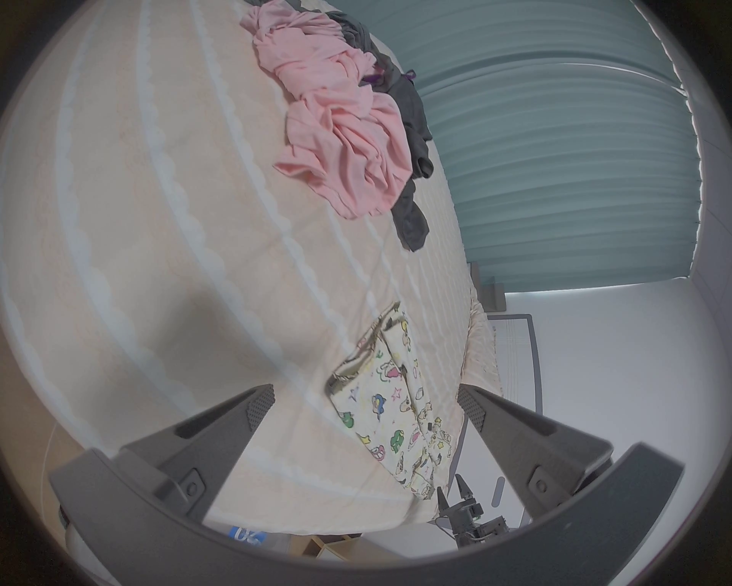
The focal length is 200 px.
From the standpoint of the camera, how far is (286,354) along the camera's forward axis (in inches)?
6.76

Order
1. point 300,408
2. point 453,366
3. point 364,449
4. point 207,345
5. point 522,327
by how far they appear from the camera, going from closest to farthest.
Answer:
1. point 207,345
2. point 300,408
3. point 364,449
4. point 453,366
5. point 522,327

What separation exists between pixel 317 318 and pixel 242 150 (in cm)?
18.3

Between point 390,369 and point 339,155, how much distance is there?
1.004 ft

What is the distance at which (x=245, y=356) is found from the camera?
0.461 feet

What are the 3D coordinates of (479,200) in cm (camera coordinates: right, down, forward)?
(83.7, -67.6, 123.7)

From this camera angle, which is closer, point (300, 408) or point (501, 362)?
point (300, 408)

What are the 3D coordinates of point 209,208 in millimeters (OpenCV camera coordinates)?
(-121, -66, 122)

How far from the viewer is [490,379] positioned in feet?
2.992

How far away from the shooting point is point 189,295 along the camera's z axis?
0.110 m

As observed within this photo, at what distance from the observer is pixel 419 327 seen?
0.436 meters

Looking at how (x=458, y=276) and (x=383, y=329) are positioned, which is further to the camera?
(x=458, y=276)

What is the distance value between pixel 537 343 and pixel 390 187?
1541 mm

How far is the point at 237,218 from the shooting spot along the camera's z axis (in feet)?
0.465

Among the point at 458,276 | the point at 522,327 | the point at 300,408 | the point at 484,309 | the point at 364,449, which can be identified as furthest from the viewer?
the point at 484,309

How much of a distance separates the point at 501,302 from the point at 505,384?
77.2cm

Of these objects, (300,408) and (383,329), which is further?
(383,329)

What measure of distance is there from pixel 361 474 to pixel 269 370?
9.32 inches

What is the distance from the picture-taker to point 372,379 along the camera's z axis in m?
0.259

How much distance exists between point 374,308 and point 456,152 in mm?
1397

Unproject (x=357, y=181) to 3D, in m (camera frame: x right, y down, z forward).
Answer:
(-0.009, -0.149, 0.241)

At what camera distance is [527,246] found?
127.7cm

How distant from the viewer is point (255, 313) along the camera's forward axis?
152 mm
